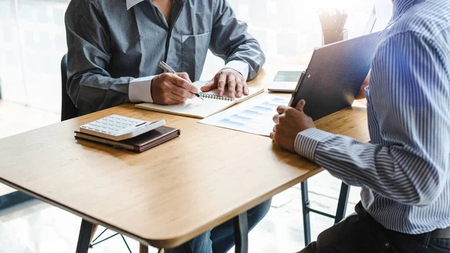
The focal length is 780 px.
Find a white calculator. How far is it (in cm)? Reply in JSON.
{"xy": [119, 127], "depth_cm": 159.6}
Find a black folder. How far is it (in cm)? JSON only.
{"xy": [335, 75], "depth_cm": 161.5}
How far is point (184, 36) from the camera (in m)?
2.162
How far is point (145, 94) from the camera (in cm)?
184.9
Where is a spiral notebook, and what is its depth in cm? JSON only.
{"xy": [202, 105], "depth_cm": 181.6}
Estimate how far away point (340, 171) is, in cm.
141.2
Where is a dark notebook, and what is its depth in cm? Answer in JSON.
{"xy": [136, 140], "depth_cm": 155.4}
